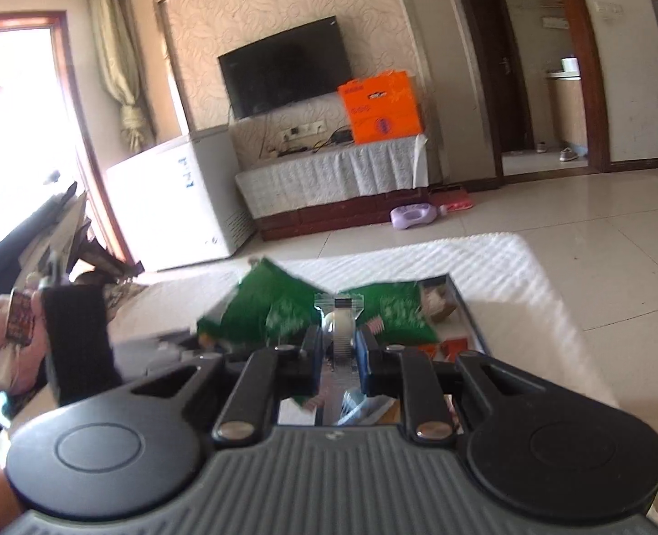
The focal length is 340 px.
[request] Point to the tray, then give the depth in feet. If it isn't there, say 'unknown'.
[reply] (470, 321), 1.2 ft
